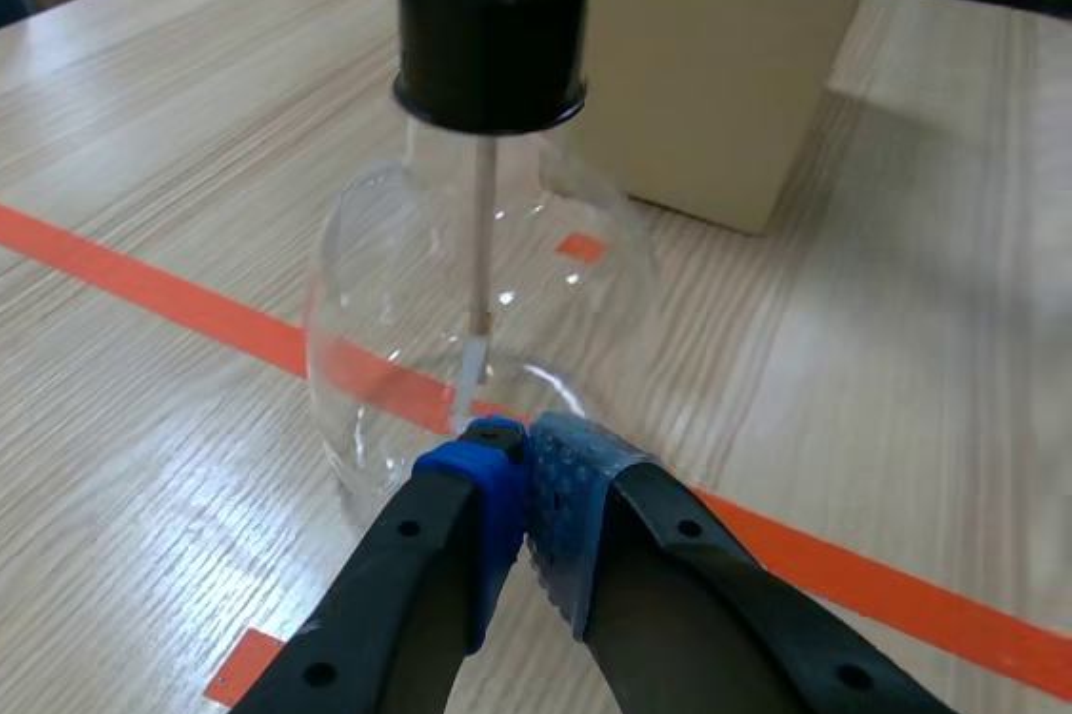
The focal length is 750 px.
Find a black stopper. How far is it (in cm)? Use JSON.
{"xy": [490, 33], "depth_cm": 13.1}
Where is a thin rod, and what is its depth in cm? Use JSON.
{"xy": [478, 231], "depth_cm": 15.6}
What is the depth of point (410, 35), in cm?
13.8
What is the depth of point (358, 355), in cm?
18.3
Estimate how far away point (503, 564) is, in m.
0.126
